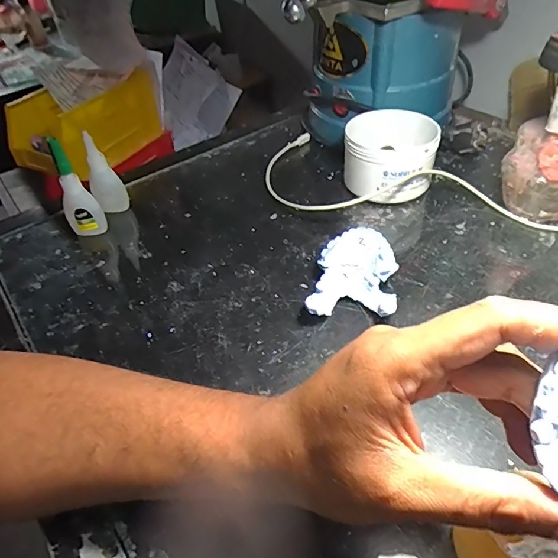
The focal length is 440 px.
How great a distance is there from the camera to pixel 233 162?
53.7cm

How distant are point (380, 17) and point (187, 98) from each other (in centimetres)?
45.0

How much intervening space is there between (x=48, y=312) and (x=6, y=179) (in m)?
0.802

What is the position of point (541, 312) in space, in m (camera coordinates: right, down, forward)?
(0.092, 0.012, 0.154)

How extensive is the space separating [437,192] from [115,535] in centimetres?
40.8

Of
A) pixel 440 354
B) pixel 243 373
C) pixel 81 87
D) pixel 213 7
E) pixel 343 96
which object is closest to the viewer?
pixel 440 354

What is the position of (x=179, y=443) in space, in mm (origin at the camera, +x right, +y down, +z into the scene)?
(-48, 79, 210)

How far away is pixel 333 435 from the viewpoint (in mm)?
173

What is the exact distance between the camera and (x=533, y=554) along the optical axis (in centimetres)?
18.6

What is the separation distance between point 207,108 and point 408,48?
1.427 ft

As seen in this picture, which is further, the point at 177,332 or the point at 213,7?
the point at 213,7

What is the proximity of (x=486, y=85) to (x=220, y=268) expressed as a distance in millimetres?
473

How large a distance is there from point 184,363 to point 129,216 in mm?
224

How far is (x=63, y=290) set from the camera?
389 millimetres

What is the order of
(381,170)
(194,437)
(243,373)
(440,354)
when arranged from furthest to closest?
1. (381,170)
2. (243,373)
3. (194,437)
4. (440,354)

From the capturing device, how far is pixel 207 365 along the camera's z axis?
1.058ft

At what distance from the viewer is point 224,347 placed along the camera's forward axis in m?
0.332

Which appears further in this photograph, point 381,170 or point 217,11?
point 217,11

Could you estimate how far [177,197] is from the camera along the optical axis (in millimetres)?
485

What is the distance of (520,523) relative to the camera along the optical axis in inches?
5.72

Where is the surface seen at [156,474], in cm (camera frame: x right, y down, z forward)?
(-5.9, 9.5, 21.2)

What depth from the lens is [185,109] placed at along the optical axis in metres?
0.772

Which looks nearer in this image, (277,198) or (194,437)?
(194,437)
